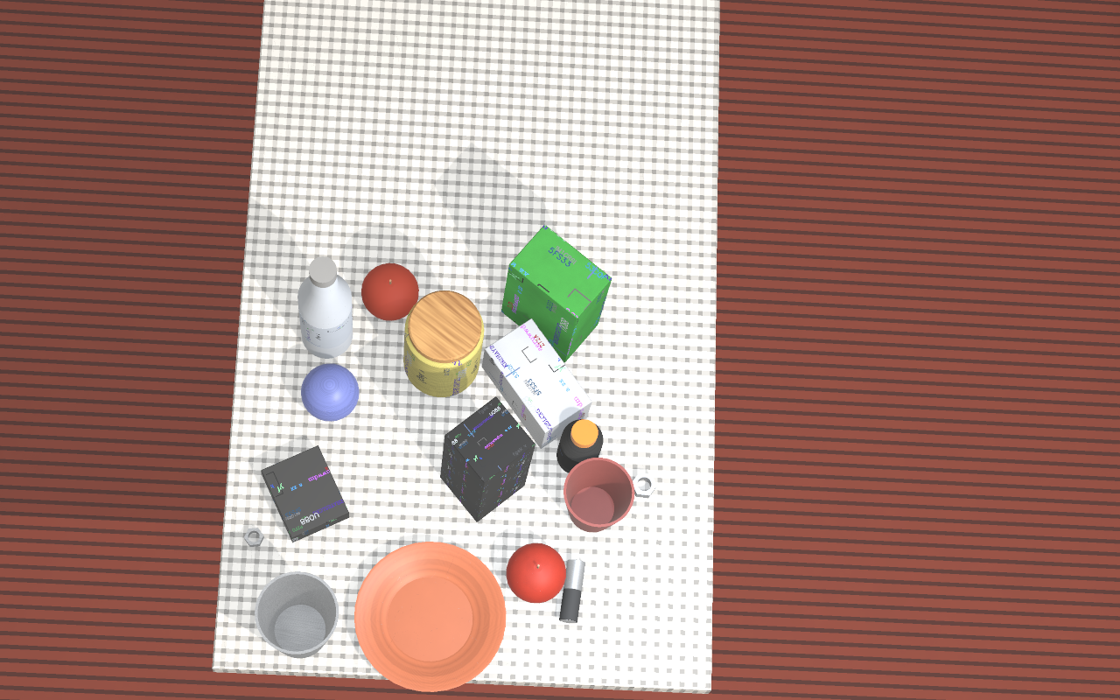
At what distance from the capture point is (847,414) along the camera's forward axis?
11.160ft

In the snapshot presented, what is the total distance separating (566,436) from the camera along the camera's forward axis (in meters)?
2.559

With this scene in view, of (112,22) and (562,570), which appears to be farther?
(112,22)

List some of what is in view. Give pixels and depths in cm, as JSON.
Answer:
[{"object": "box", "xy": [486, 458], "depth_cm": 243.2}, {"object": "nut", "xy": [644, 478], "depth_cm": 262.6}]

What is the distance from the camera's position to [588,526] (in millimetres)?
2542

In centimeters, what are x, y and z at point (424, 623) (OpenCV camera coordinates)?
(-15.3, 30.9, 256.2)

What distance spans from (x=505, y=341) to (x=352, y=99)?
0.382 metres

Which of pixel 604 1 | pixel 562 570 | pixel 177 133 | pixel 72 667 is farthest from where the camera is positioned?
pixel 177 133

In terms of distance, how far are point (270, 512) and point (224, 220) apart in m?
0.927

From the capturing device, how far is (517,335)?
2.597 meters

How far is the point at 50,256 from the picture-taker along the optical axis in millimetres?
3378

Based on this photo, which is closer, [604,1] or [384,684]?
[604,1]

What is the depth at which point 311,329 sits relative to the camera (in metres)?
2.554

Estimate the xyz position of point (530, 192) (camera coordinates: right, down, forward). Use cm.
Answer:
(-3.5, -19.0, 272.9)

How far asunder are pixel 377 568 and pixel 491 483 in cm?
19.7

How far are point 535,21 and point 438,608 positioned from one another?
2.435 ft

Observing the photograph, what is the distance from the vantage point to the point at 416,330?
251.5 cm

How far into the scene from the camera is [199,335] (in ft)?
11.023
